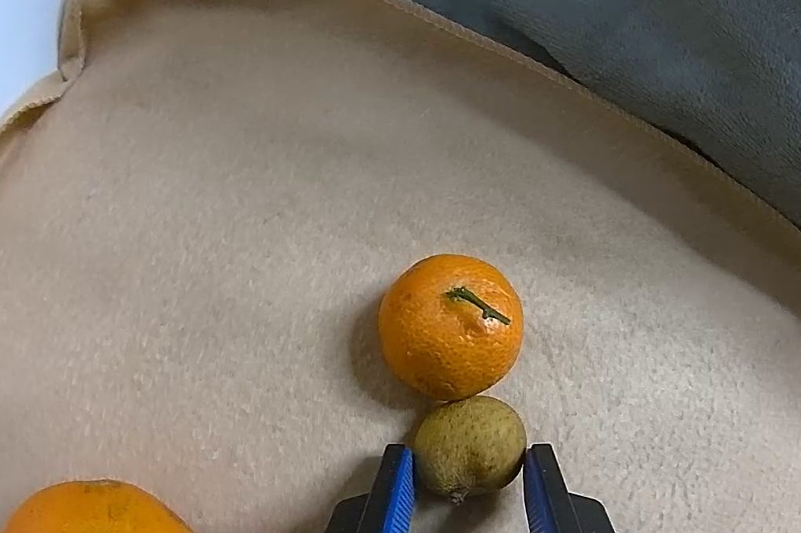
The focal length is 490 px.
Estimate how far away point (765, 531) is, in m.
0.12
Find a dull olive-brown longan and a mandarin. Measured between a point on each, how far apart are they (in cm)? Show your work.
Dull olive-brown longan: pixel (471, 453), depth ≈ 11.0 cm
Mandarin: pixel (452, 337), depth ≈ 10.8 cm
Gap across the image ≈ 2.7 cm
Depth gap = 11.0 - 10.8 = 0.2 cm
Distance = sqrt(gap across the image^2 + depth gap^2) = sqrt(2.7^2 + 0.2^2) = 2.7 cm
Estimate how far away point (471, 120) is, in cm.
12.3
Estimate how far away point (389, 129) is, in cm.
11.7
